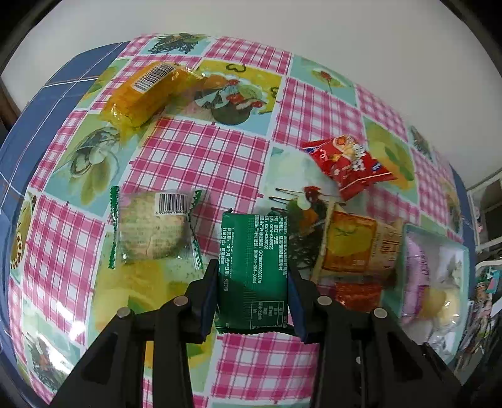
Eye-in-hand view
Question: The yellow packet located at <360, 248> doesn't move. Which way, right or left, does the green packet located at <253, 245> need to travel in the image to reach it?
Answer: right

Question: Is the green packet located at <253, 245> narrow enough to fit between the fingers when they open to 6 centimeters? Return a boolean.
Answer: true

